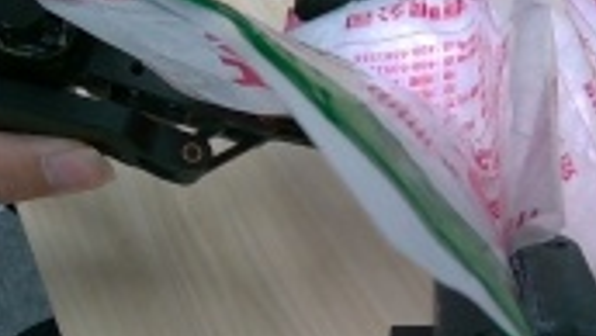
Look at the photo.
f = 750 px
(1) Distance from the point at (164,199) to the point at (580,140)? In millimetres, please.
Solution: 227 mm
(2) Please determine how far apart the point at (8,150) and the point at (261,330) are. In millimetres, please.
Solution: 112 mm
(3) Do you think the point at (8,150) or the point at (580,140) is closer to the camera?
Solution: the point at (580,140)
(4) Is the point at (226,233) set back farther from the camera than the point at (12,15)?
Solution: yes
